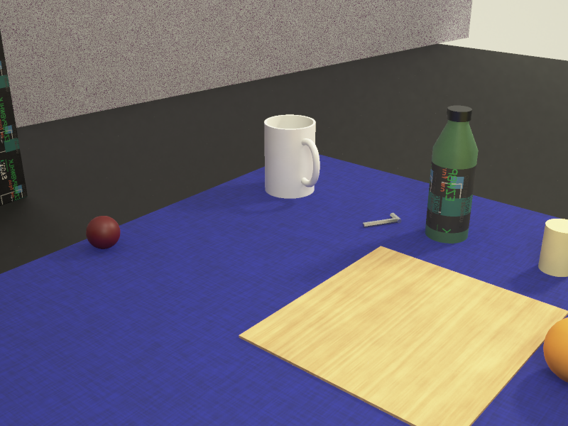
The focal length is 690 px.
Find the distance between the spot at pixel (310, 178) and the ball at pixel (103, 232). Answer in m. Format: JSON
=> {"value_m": 0.33}
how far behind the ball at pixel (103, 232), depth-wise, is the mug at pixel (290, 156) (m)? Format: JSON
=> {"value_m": 0.15}
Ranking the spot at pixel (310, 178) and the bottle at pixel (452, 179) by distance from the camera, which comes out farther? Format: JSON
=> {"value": "spot at pixel (310, 178)"}
